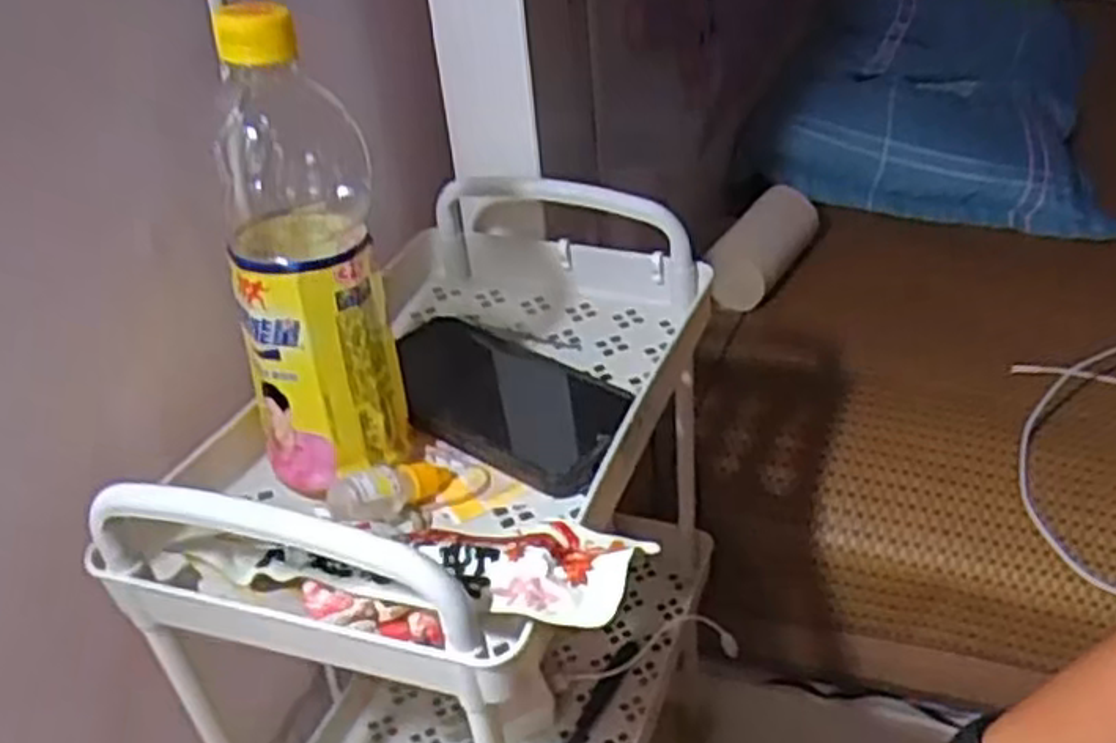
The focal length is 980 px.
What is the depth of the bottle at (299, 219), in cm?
45.0
